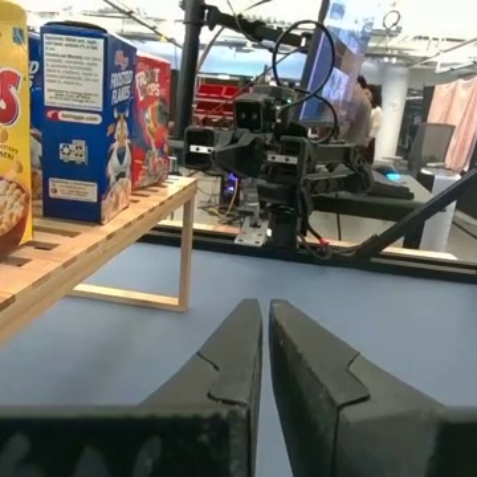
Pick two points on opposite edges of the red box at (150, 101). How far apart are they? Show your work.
True size ≈ 11.3 cm
Opposite edges: (149, 185), (151, 56)
Size in pixels = √((151 - 149)² + (185 - 56)²) = 129 px
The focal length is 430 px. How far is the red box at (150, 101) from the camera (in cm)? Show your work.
Distance = focal length × true size / size in pixels = 430 × 11.3 / 129 = 37.7 cm
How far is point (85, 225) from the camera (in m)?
0.277
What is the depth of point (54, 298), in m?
0.210
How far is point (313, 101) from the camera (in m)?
1.060
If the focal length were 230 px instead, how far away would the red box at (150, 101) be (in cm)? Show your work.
Distance = focal length × true size / size in pixels = 230 × 11.3 / 129 = 20.1 cm
